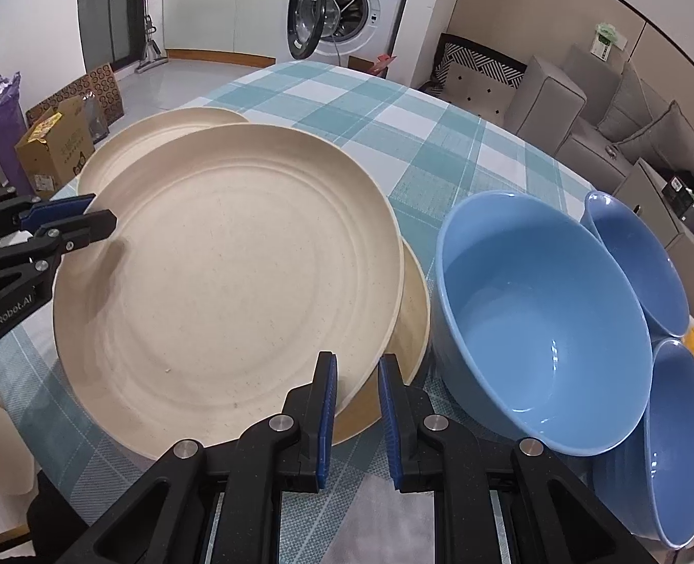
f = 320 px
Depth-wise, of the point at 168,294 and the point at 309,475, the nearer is the point at 309,475.
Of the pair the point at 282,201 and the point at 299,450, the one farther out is the point at 282,201.
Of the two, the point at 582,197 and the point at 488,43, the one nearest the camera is the point at 582,197.
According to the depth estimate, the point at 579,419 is 140 mm from the camera.
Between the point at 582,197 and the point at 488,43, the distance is 1608 mm.
